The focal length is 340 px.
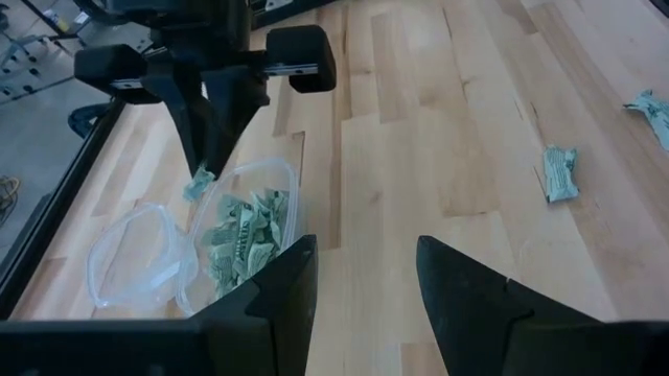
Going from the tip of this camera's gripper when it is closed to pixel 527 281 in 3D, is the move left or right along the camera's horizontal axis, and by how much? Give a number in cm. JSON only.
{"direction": "right", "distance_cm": 11.9}

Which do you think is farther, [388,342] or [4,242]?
[4,242]

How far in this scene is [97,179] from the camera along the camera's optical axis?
0.486m

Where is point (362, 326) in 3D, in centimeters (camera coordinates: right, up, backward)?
(1.8, -10.0, -25.0)

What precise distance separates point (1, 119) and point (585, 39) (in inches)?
175.57

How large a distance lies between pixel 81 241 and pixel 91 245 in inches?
0.92

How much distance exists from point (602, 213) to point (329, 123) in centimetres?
26.2

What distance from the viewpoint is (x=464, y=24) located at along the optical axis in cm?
40.1

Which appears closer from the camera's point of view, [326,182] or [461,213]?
[461,213]

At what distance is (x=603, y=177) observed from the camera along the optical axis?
249mm

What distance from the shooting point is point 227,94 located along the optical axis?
0.233 m

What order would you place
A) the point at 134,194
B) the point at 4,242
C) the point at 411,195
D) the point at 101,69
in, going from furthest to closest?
the point at 4,242 > the point at 134,194 > the point at 411,195 > the point at 101,69

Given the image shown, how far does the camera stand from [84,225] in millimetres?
435

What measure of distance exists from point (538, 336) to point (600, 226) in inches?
9.29

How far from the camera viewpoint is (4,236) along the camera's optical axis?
2.099m

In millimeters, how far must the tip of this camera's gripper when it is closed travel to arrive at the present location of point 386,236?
178

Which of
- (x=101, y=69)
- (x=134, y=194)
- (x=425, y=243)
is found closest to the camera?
(x=425, y=243)

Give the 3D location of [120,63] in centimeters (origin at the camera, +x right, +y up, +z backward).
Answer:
(-15.8, 9.3, -24.4)

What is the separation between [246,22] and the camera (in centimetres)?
25.7

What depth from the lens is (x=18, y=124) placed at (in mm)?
2996

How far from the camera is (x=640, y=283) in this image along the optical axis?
207 millimetres

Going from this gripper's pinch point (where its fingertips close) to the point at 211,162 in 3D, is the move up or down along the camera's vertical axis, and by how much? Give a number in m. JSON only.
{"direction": "up", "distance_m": 0.039}

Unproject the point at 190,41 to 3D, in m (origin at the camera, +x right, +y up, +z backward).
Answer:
(-0.102, 0.104, -0.233)

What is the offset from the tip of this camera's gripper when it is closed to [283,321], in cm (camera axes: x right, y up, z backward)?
(-2.0, -0.6, 4.5)

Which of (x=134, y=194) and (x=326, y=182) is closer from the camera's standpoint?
(x=326, y=182)

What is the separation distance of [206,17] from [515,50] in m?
0.303

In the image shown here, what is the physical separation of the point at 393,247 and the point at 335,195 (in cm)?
8.0
